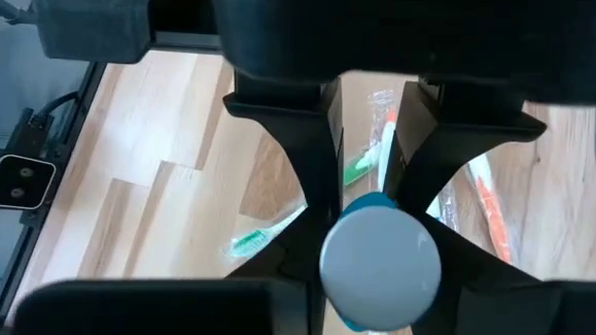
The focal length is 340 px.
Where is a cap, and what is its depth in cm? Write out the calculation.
Position in the image: (381, 262)
Edge pixels: (332, 229), (425, 311)
Span in pixels = √((425 − 332)² + (311 − 229)²) = 124 px
Physical span ≈ 2.3 cm
Distance = focal length × physical span ÷ span in pixels = 340 × 2.3 ÷ 124 = 6.3 cm
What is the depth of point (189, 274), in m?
0.268
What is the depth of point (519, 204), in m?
0.232
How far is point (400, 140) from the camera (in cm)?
11.1
